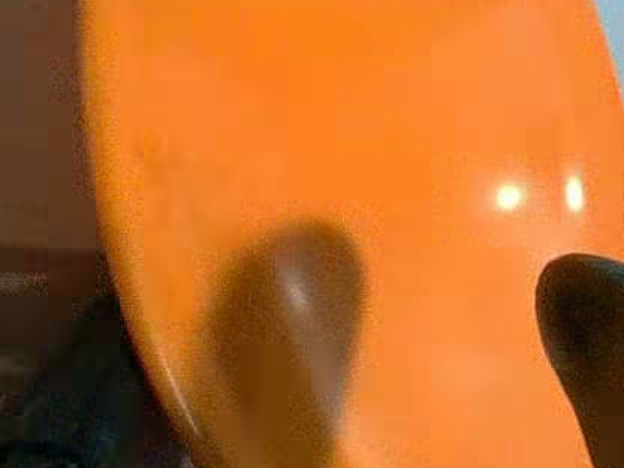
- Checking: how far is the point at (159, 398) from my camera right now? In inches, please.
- approximately 3 in
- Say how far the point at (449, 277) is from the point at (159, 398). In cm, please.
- approximately 9 cm
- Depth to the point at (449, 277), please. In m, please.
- approximately 0.14 m
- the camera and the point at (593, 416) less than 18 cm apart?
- yes
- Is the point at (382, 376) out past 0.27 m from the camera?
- no
